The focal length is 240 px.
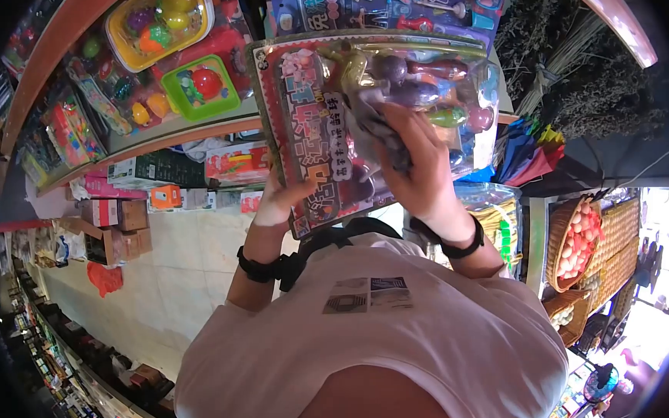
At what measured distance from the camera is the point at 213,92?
0.34 m

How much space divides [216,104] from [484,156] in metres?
0.50

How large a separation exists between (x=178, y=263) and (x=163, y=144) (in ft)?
4.64

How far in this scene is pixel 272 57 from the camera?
0.761 feet

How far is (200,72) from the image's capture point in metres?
0.30

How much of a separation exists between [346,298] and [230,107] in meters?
0.35

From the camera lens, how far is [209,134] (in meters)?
0.44

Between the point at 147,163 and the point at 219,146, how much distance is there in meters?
0.37

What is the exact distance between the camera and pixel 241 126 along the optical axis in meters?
0.44

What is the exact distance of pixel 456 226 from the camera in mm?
250

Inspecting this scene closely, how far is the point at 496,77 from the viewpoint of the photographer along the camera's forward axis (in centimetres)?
29.7

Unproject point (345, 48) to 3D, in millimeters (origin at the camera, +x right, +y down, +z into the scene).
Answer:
(14, -205, 253)

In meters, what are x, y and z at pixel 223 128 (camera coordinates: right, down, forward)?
(-0.232, -0.167, 0.438)

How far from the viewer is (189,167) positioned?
1125 mm

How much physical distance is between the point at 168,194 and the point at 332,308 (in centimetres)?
111.8

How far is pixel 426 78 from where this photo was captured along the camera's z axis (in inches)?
12.30

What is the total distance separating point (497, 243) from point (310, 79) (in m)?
0.96

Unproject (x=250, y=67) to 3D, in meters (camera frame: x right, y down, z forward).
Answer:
(-0.098, -0.164, 0.227)
